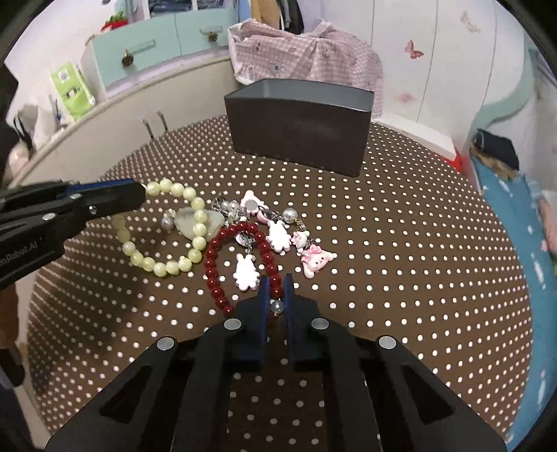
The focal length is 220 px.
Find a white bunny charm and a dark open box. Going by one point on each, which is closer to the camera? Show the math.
White bunny charm: at (246, 271), depth ≈ 13.3 cm
Dark open box: at (299, 125), depth ≈ 17.8 cm
Depths: 13.3 < 17.8
Answer: white bunny charm
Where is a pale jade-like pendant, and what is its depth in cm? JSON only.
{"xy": [190, 221], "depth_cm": 15.8}
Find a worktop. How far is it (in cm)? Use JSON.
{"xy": [400, 243], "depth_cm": 14.5}
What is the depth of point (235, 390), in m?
0.09
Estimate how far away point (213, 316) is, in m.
0.12
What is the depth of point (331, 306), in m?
0.12
